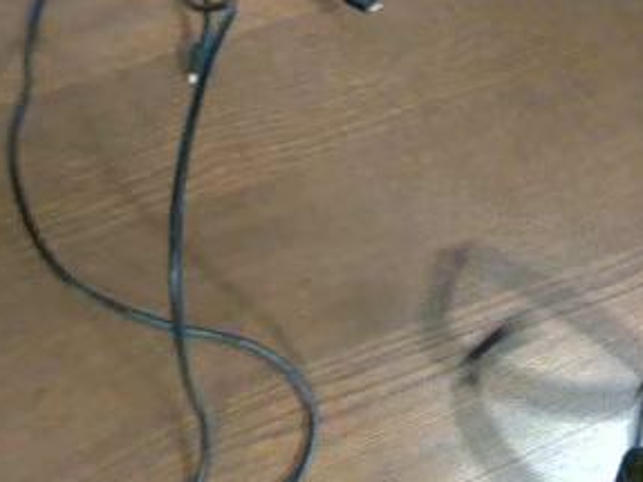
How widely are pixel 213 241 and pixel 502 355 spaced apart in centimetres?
21.0

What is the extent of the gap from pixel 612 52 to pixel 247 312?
352 mm

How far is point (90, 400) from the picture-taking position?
0.441 m

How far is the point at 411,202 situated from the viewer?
0.514 metres

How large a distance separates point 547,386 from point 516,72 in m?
0.231

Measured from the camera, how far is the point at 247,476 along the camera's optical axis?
45.2 cm

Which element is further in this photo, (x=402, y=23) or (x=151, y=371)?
(x=402, y=23)

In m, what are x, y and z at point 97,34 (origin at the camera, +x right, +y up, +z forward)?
(-0.155, 0.143, 0.492)

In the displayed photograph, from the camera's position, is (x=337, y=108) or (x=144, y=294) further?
(x=337, y=108)

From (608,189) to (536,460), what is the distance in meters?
0.204

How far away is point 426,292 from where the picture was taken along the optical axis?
50.2 cm

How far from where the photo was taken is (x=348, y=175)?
0.509 metres

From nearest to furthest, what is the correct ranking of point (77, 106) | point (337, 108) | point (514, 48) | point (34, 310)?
point (34, 310) → point (77, 106) → point (337, 108) → point (514, 48)

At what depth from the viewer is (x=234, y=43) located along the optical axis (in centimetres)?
51.2

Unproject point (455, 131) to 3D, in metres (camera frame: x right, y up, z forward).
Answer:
(0.097, 0.080, 0.533)

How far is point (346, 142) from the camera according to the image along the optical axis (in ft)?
1.684

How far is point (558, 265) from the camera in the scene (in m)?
0.527

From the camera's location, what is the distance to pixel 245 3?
1.707 feet

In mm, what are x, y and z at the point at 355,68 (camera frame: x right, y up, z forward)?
(24, 125, 527)

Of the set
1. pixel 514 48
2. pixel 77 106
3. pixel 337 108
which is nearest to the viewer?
pixel 77 106

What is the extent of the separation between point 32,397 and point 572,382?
1.165 feet

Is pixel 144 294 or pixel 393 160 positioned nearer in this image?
pixel 144 294

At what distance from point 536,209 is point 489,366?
0.392 ft
